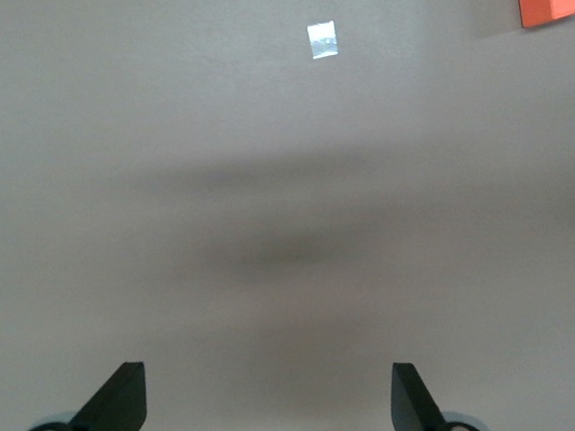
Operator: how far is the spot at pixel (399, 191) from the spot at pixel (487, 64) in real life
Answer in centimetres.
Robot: 14.8 centimeters
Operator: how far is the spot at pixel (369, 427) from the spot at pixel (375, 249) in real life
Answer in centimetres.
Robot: 23.6 centimeters
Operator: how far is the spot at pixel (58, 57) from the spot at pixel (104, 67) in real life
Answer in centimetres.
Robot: 4.3 centimeters
